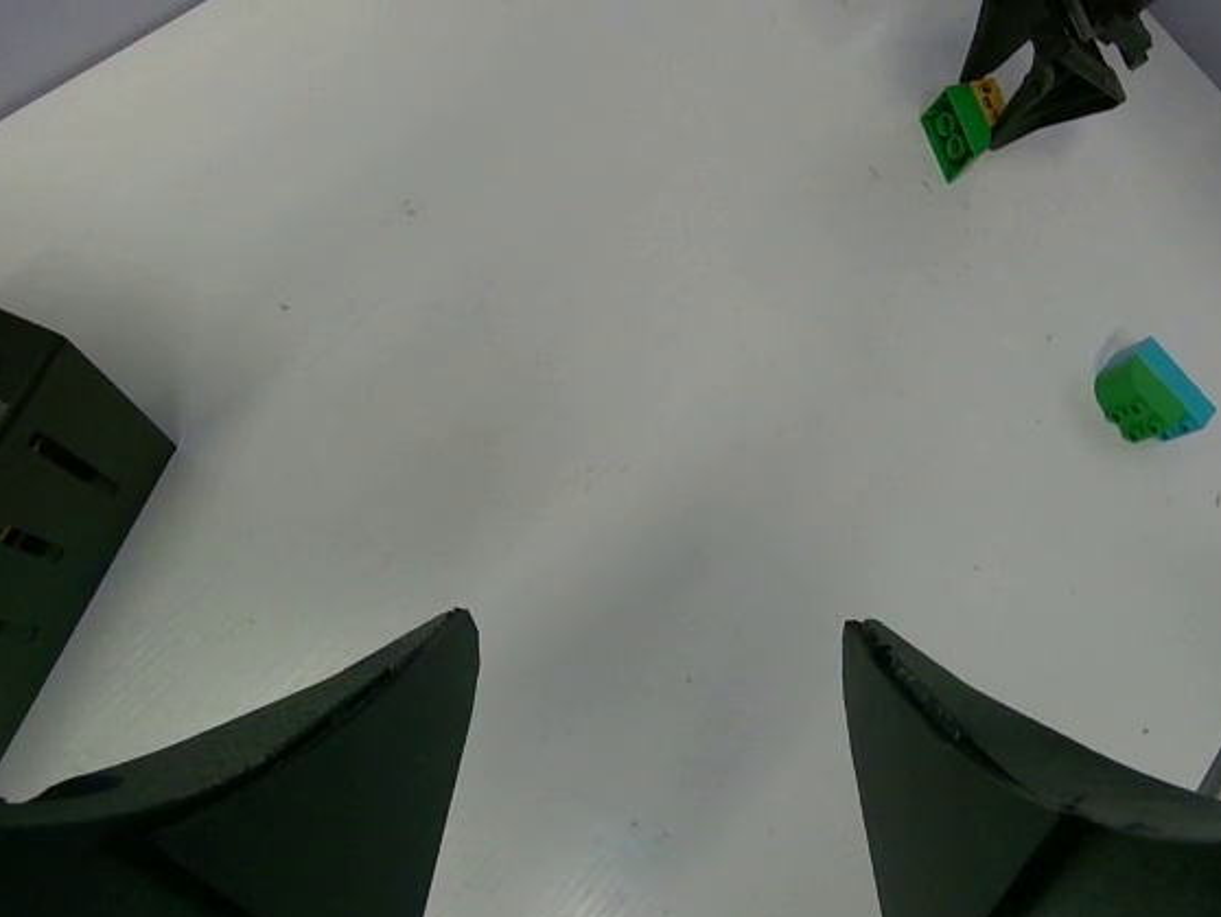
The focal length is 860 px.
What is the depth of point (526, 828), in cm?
40.0
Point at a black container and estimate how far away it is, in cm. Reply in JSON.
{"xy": [49, 504], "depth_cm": 30.1}
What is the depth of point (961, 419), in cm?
51.1
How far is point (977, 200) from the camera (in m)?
0.55
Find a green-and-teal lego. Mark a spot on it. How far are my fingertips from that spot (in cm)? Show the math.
Where the fingertips would meet: at (656, 632), depth: about 14.9 cm
Green-and-teal lego: at (1149, 395), depth: about 51.7 cm
Ahead = object depth - fingertip depth = 51.7 - 14.9 = 36.8 cm
Right of the fingertips: about 28.5 cm
Down from the fingertips: about -10.0 cm
Distance = sqrt(ahead^2 + right^2 + down^2) = sqrt(36.8^2 + 28.5^2 + (-10.0)^2) = 47.6 cm
